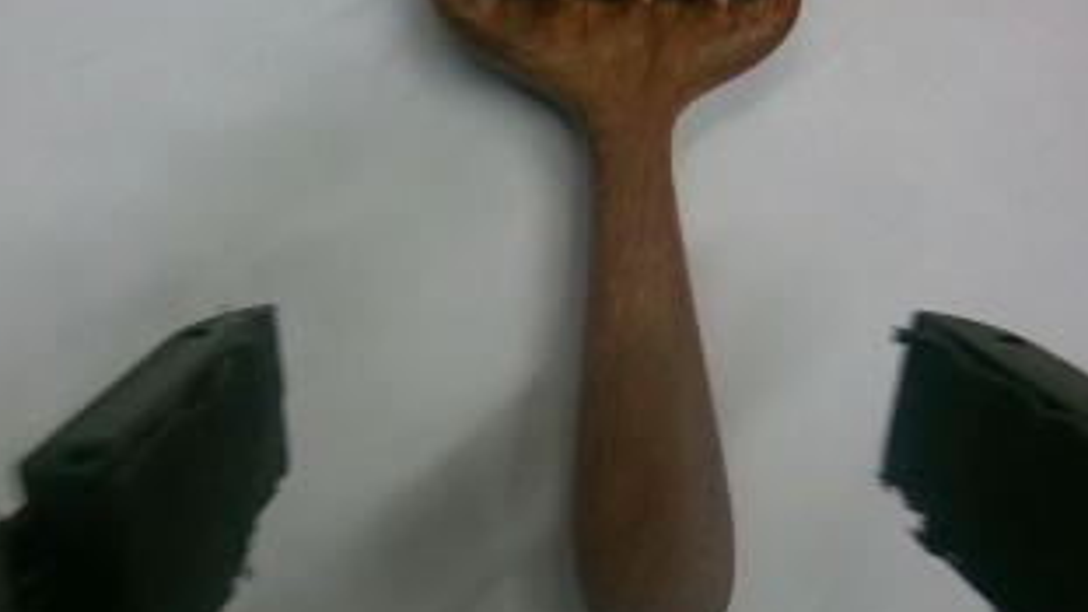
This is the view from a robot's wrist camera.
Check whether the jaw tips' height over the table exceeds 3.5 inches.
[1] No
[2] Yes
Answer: [1]
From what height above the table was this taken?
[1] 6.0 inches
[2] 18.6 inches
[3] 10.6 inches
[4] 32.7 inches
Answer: [1]
